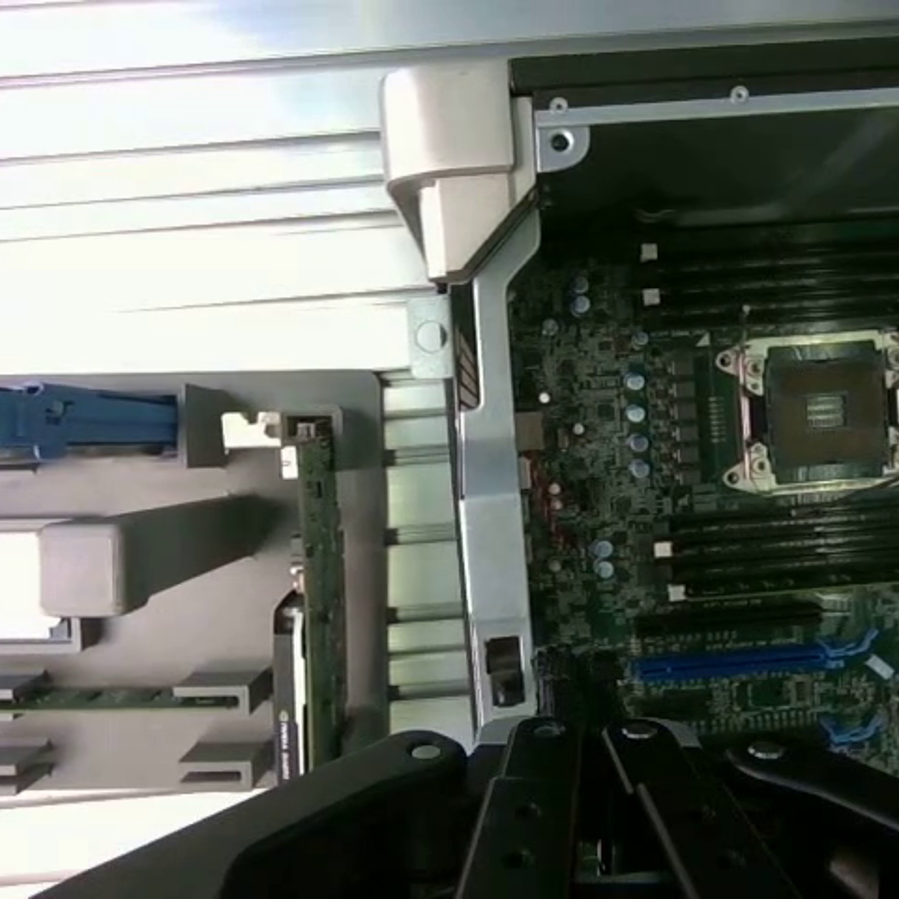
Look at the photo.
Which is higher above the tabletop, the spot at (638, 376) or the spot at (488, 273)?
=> Of the spot at (638, 376) and the spot at (488, 273), the spot at (488, 273) is higher.
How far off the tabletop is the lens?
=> The lens's height over the tabletop is 364 mm.
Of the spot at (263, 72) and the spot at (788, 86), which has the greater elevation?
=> The one that's higher is the spot at (788, 86).
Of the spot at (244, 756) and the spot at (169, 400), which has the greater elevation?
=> Of the spot at (244, 756) and the spot at (169, 400), the spot at (169, 400) is higher.
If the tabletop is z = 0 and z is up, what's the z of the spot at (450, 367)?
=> Measured up from the tabletop, the spot at (450, 367) is at 148 mm.
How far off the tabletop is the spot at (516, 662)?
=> The spot at (516, 662) is 160 mm above the tabletop.
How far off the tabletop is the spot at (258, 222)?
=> The spot at (258, 222) is 0 mm above the tabletop.
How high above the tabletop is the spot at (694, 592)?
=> The spot at (694, 592) is 26 mm above the tabletop.
